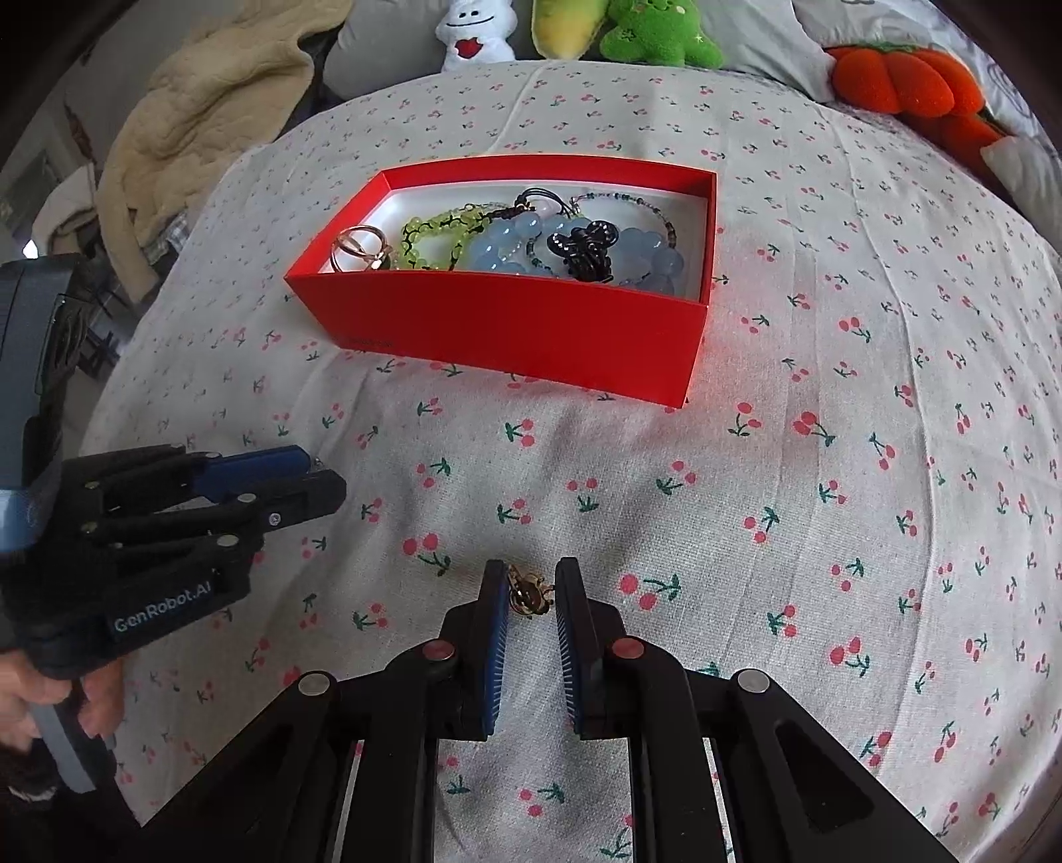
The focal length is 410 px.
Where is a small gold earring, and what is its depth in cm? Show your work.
Position in the image: (529, 592)
Opposite edges: (529, 570), (534, 616)
Size in pixels = √((534 - 529)² + (616 - 570)²) = 46 px
Physical size ≈ 1.5 cm
Distance = focal length × physical size / size in pixels = 410 × 1.5 / 46 = 13.4 cm
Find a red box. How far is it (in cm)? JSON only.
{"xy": [504, 326], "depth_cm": 14.0}
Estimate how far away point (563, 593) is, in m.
0.102
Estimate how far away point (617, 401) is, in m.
0.153
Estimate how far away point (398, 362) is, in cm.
18.3
